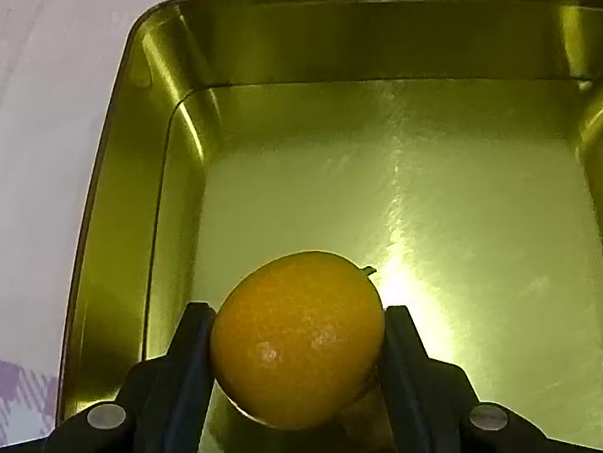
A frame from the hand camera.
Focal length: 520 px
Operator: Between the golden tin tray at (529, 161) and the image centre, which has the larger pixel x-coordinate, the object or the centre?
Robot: the object
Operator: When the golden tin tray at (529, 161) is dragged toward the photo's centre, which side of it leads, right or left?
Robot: left
